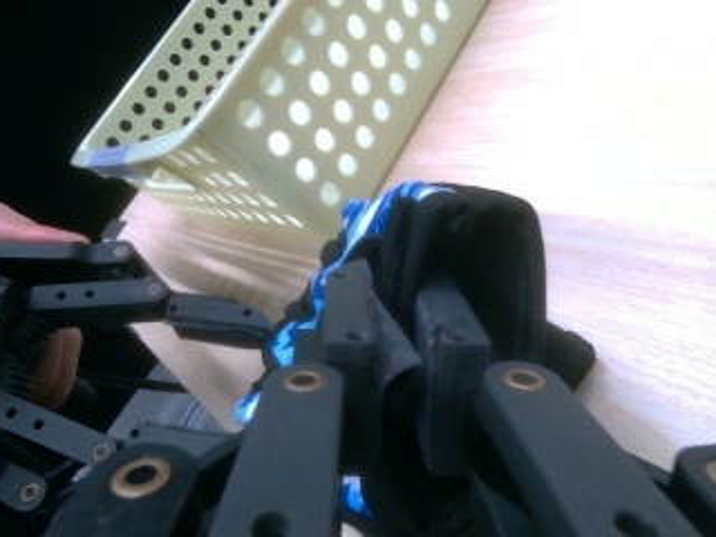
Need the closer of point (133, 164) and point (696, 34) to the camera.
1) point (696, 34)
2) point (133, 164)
1) point (696, 34)
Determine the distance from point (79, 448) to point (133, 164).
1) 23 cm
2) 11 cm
2) 11 cm
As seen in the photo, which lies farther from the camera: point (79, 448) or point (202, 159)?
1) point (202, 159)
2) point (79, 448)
1) point (202, 159)
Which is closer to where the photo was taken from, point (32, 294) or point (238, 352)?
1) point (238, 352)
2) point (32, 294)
2) point (32, 294)
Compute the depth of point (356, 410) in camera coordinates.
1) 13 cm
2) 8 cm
2) 8 cm
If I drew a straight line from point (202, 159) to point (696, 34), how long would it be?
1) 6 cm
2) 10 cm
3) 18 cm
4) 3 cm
3) 18 cm
